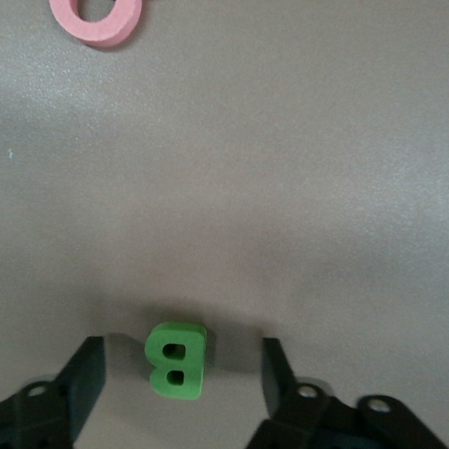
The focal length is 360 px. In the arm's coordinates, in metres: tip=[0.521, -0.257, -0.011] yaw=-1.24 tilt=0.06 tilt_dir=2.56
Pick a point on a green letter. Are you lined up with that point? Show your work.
Green letter: at (176, 345)
Going straight down, the gripper lands at: (182, 365)
Error right in the image ~ -0.001 m
Error up in the image ~ 0.012 m
Image right, in the arm's axes = (cos(yaw), sin(yaw)) = (cos(-1.24), sin(-1.24)) = (0.325, -0.946)
Image up, in the arm's axes = (-sin(yaw), cos(yaw)) = (0.946, 0.325)
Move = error right * image right + error up * image up = -0.001 * (0.325, -0.946) + 0.012 * (0.946, 0.325) = (0.011, 0.005) m
New position = tip + move = (0.521, -0.257) + (0.011, 0.005) = (0.532, -0.252) m
Distance to move = sqrt(0.011**2 + 0.005**2) = 0.012 m
Lined up (within 0.02 m)? 0.012 < 0.02, so yes
